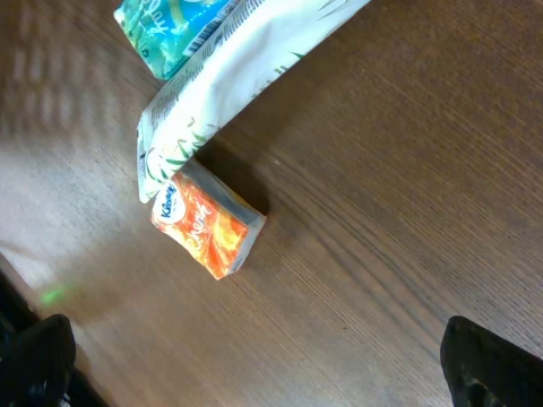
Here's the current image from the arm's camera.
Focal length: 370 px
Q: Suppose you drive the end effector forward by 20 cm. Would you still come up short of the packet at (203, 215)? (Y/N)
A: N
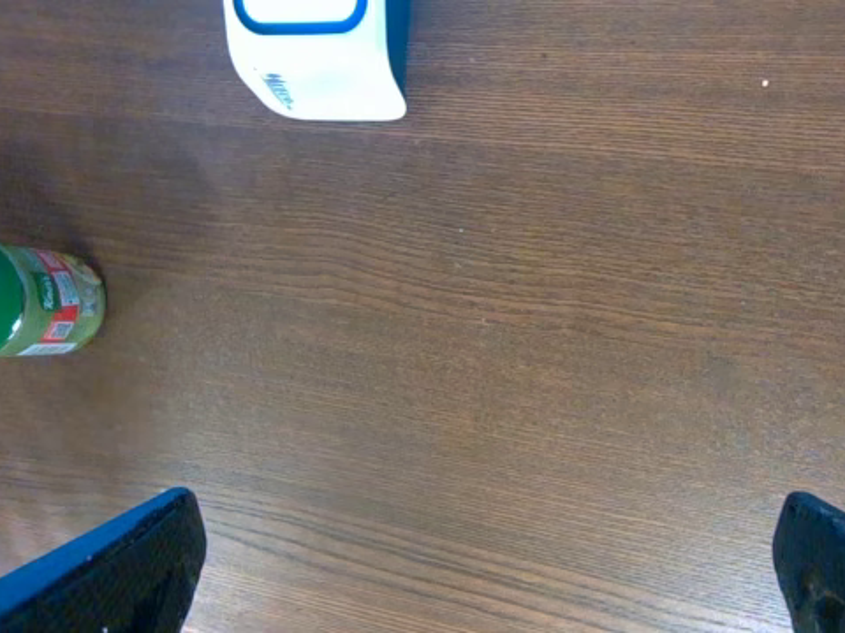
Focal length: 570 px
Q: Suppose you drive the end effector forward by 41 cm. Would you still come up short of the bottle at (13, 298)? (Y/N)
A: N
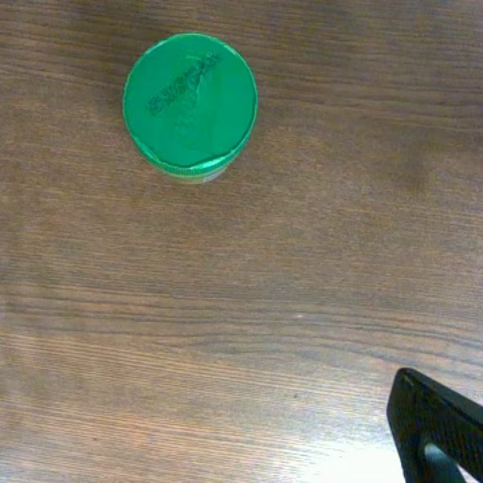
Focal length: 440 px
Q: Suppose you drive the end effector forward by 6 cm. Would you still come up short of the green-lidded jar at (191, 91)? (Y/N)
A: Y
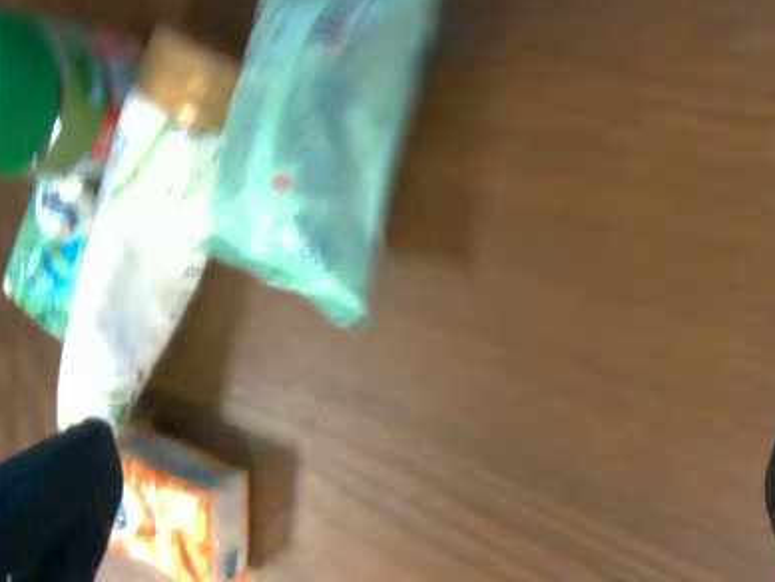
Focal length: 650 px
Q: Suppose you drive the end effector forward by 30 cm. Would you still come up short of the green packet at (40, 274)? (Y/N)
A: N
